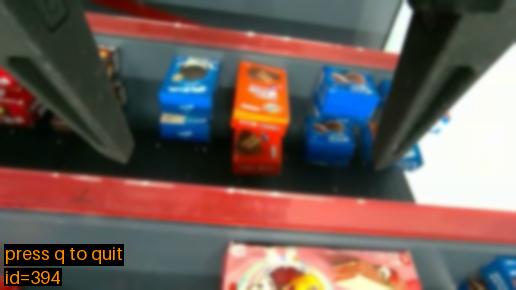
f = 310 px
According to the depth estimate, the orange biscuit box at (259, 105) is 58 centimetres from the camera.
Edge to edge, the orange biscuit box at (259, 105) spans 10 centimetres.
